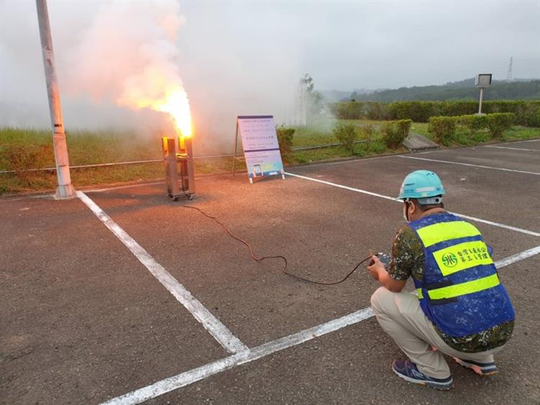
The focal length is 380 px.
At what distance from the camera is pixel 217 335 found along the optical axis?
3066mm

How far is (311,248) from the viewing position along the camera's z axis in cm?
483

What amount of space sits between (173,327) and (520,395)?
2532 millimetres

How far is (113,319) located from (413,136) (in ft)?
43.9

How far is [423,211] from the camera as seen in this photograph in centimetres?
254

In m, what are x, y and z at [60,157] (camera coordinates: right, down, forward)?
(-3.81, -0.82, 6.92)

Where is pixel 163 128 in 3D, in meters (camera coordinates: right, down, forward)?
(-3.68, -2.56, 13.23)

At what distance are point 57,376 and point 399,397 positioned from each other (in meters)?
2.30

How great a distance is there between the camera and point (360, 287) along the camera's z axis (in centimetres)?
385

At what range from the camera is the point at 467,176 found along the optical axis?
30.3 ft

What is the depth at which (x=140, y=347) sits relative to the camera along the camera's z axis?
2.92 meters

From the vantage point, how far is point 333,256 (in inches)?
180

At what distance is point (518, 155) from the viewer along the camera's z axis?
12.5 metres

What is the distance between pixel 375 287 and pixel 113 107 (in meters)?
12.0

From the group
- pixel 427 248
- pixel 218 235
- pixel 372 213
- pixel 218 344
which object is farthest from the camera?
pixel 372 213

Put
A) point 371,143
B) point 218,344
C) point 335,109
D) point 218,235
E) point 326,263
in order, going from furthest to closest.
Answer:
point 335,109
point 371,143
point 218,235
point 326,263
point 218,344

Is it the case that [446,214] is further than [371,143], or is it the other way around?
[371,143]

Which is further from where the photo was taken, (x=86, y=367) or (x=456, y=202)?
(x=456, y=202)

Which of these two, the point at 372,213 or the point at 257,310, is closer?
the point at 257,310

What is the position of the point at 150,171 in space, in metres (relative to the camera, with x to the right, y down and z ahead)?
(-2.85, -0.74, 9.05)

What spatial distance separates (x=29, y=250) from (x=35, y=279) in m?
0.95

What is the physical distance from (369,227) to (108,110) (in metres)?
10.9

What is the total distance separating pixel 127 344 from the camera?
9.68 ft
